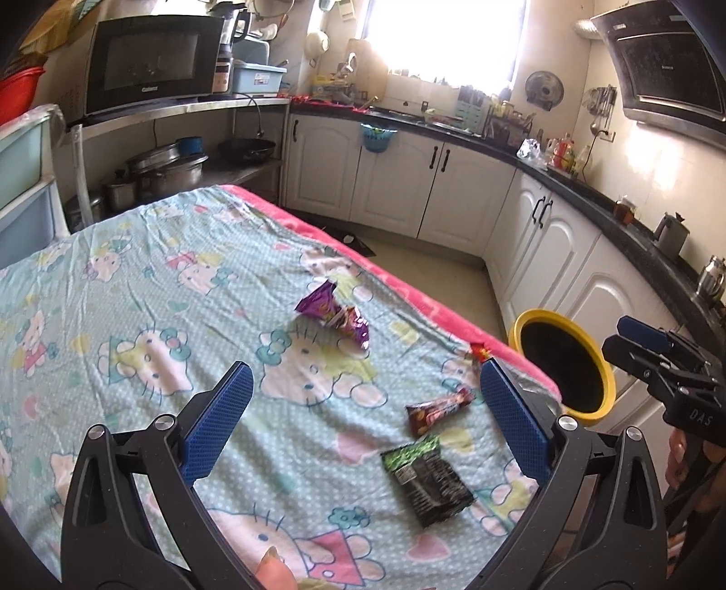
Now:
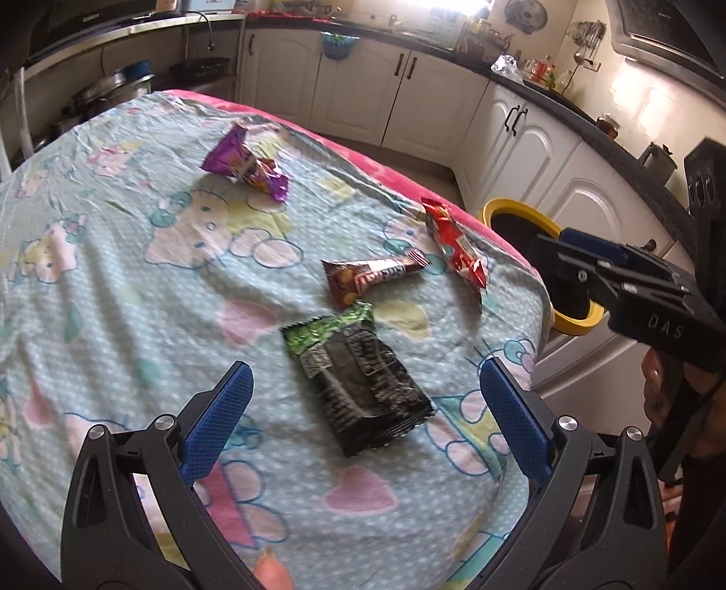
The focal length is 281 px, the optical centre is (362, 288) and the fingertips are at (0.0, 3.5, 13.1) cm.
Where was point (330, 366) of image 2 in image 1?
[415, 477]
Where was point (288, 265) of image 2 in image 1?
[378, 405]
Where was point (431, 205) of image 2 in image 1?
[476, 347]
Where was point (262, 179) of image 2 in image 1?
[350, 329]
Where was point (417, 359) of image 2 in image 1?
[465, 467]
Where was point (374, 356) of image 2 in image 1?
[441, 469]
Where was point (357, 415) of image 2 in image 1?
[432, 504]
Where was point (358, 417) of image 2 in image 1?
[432, 506]
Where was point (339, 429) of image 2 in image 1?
[420, 513]
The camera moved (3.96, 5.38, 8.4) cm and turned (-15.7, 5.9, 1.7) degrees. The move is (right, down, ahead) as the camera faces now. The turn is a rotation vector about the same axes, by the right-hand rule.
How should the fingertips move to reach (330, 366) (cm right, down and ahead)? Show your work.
Match in image 1: (415, 477)
Lens distortion: too large to triangulate
Depth ≈ 13.0 cm
Right of the camera = (x - centre x) · depth / focal length = (330 - 362) · 13.0 / 281 = -1.5 cm
Down from the camera = (y - centre y) · depth / focal length = (366 - 288) · 13.0 / 281 = 3.6 cm
Offset = (right, down, depth) - fingertips = (-1.5, 3.6, 13.0) - (0.0, 3.5, 13.1) = (-1.5, 0.1, -0.1) cm
Between the fingers? yes
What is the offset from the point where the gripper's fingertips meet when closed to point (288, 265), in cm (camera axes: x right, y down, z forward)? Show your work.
Match in image 1: (378, 405)
Lens distortion: small
Without the rotation = (378, 405) rotated by (15.7, -5.9, -1.7) degrees = (351, 322)
Shift in x = 351 - 288 = 63 px
Pixels from centre = 351 - 362 = -11 px
Depth = (focal length · move right - pixels from centre · move ahead) / shift = (281 · 3.96 - (-11) · 8.4) / 63 = (1112.76 - (-92.4)) / 63 = 1205.16 / 63 = 19.1 cm
Right of the camera = (x - centre x) · depth / focal length = (288 - 362) · 19.1 / 281 = -5.0 cm
Down from the camera = (y - centre y) · depth / focal length = (265 - 288) · 19.1 / 281 = -1.6 cm
Offset = (right, down, depth) - fingertips = (-5.0, -1.6, 19.1) - (0.0, 3.5, 13.1) = (-5.0, -5.1, 6.0) cm
Between the fingers? no
